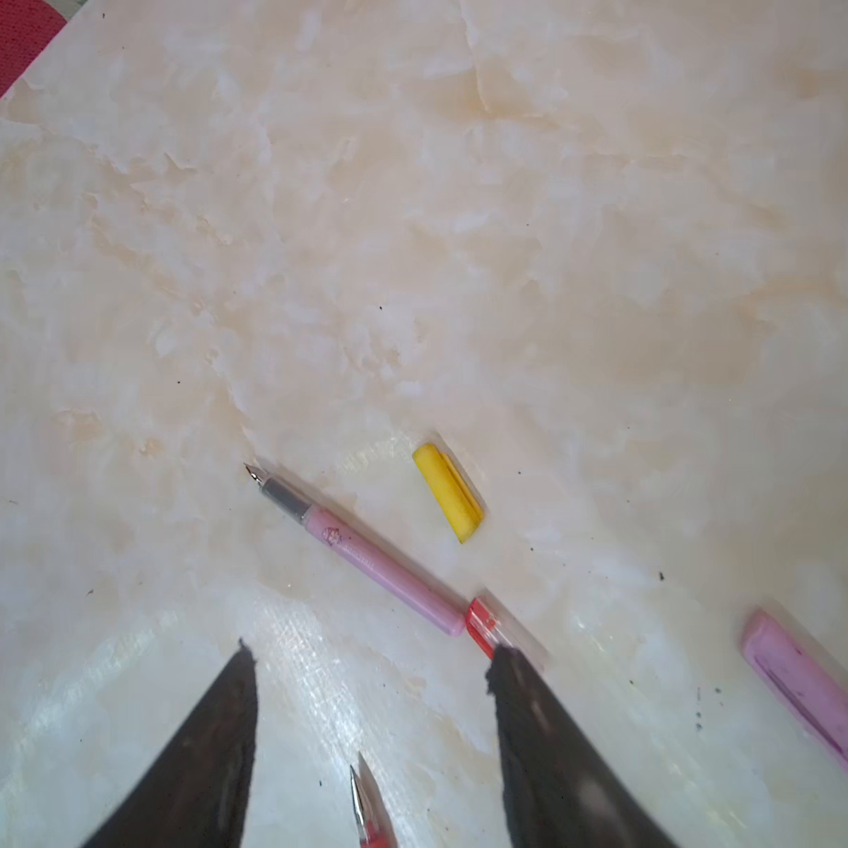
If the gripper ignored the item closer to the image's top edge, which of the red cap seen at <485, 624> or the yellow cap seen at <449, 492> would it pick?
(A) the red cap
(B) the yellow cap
A
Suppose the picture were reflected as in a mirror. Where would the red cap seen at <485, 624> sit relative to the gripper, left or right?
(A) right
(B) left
B
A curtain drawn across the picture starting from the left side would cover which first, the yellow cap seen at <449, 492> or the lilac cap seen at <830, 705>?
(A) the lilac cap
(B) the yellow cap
B
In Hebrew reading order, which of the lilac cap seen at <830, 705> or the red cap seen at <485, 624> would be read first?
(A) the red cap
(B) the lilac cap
B
